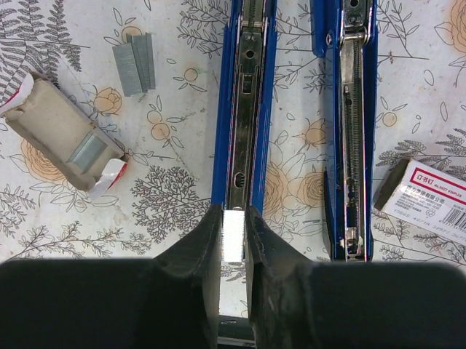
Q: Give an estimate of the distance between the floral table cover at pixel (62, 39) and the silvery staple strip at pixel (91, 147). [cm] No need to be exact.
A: Straight line: 7 centimetres.
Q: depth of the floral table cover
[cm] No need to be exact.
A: That's 18 centimetres.
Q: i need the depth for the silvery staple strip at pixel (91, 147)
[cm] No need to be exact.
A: The silvery staple strip at pixel (91, 147) sits about 19 centimetres away.
